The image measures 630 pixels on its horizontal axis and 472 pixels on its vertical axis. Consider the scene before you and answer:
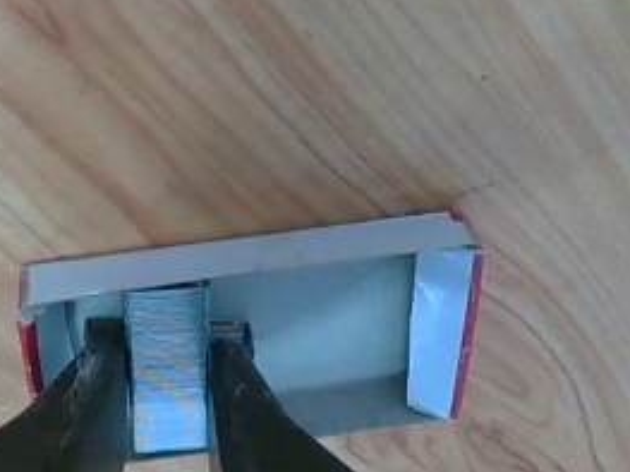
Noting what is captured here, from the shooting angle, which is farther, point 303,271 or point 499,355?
point 499,355

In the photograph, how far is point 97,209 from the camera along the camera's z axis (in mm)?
133

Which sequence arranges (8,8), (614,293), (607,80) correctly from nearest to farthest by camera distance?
(8,8) < (607,80) < (614,293)

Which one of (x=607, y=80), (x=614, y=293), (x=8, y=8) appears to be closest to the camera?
(x=8, y=8)

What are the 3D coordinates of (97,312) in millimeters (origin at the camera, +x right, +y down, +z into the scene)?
(-34, 12, 141)

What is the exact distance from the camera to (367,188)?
0.140 meters

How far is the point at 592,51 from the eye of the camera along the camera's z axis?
0.133 meters

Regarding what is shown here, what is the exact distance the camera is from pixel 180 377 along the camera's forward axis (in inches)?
5.62

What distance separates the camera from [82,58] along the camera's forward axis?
11.8cm

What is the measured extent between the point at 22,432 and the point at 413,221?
0.226 ft

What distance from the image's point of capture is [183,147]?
12.9cm

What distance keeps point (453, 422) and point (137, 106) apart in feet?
0.295

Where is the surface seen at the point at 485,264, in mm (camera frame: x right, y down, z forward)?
(27, 5, 154)

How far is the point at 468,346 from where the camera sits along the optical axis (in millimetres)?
152

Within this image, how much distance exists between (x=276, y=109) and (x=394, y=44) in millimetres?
18

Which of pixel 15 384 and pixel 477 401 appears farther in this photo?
pixel 477 401

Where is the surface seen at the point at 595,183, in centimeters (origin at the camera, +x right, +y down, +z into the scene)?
(4.2, -0.8, 14.8)

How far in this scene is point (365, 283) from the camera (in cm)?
14.8

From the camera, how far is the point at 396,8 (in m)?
0.123

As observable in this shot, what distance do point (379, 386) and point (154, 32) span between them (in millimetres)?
75

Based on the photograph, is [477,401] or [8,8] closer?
[8,8]

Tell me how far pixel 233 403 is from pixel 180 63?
4.5cm
